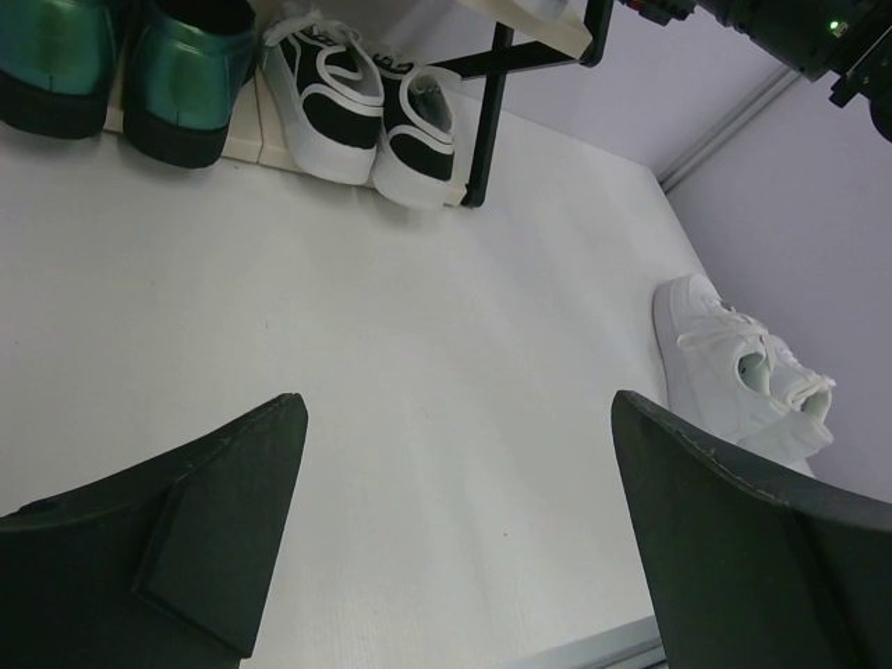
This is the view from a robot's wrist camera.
[request] Which way do you tap the green shoe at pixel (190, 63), left or right in this view, to open the gap between it and the black-and-white sneaker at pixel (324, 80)?
[a] right
[b] left
[reply] b
[request] In standard image pixel coordinates, would the check x(the black-and-white sneaker) < x(the green shoe) pass?
[a] no
[b] yes
[reply] a
